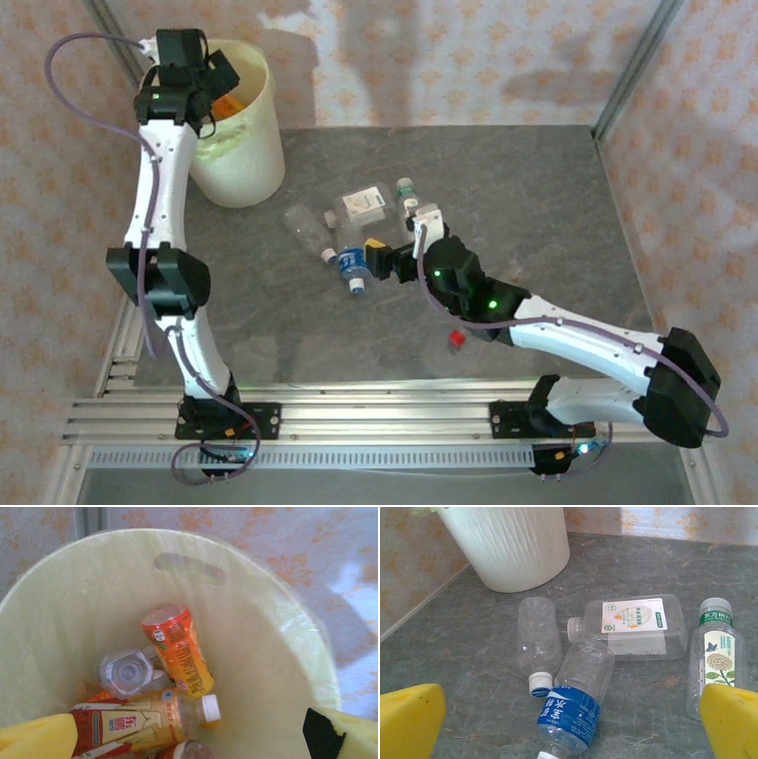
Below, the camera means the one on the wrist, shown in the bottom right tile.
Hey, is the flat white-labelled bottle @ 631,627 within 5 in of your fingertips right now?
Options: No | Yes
No
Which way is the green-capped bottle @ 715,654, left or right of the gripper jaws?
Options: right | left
right
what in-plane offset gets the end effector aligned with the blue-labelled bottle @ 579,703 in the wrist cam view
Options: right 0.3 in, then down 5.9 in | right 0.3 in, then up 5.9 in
right 0.3 in, then down 5.9 in
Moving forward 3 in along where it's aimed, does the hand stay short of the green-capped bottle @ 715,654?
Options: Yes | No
Yes
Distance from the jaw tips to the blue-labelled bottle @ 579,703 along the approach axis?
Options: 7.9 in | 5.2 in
5.2 in
